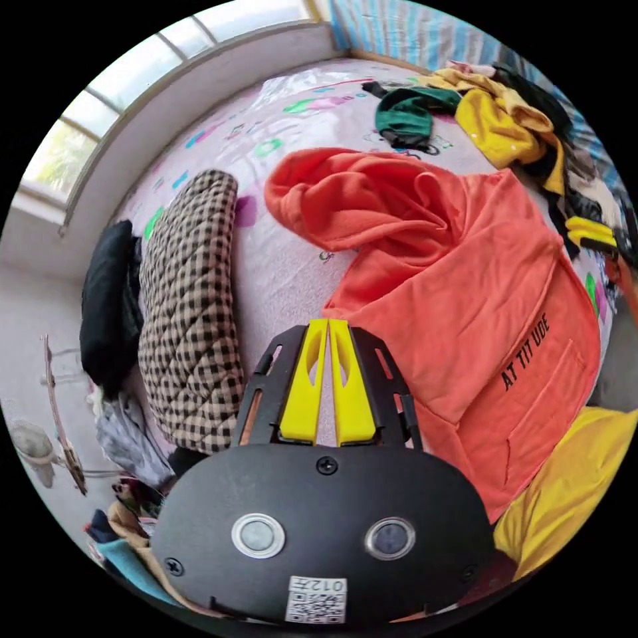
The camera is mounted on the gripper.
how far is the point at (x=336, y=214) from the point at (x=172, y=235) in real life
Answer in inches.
11.8 in.
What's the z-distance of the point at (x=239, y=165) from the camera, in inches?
14.7 in.
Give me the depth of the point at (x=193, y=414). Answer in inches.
9.1 in.
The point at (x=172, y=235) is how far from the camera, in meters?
0.259 m.
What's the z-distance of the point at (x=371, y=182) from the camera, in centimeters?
22.4 cm.
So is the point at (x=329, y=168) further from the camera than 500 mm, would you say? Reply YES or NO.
NO.
